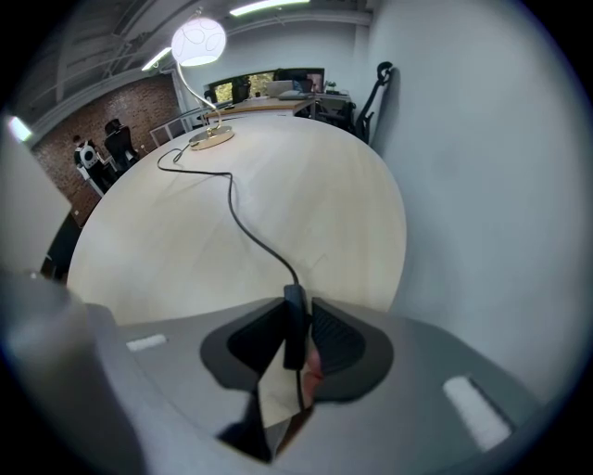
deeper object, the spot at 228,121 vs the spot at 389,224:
The spot at 228,121
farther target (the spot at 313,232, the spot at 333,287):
The spot at 313,232
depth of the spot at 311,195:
18.8 cm
